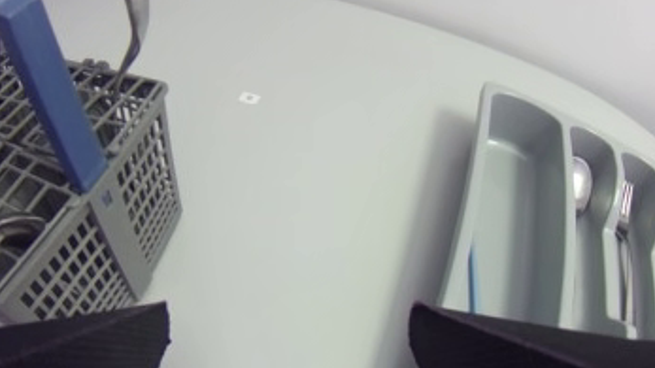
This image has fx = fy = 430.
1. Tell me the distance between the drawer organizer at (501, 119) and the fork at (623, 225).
Just about 16.9 cm.
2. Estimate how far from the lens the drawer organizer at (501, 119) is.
Maybe 39.1 cm.
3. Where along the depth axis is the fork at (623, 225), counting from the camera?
35.8 cm, roughly.
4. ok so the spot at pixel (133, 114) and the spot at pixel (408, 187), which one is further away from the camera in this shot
The spot at pixel (408, 187) is further.
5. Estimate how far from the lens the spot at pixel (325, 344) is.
Somewhere near 25.9 cm.
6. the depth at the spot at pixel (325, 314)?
It's 27.3 cm away.
